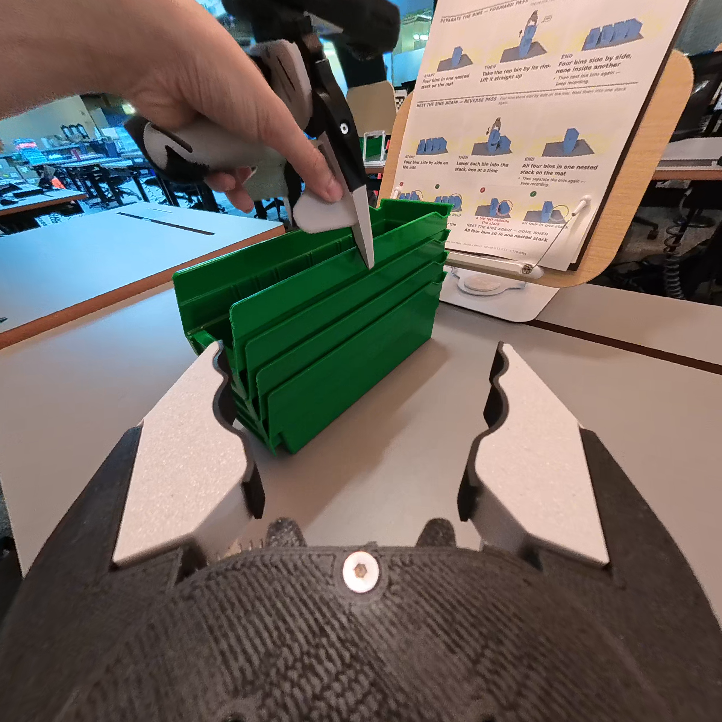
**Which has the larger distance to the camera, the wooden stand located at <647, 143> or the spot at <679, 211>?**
the spot at <679, 211>

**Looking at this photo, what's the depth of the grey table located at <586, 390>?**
about 348 mm

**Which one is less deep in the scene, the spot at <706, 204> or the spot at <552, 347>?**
the spot at <552, 347>

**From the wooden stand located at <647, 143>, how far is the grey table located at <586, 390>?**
about 261 mm

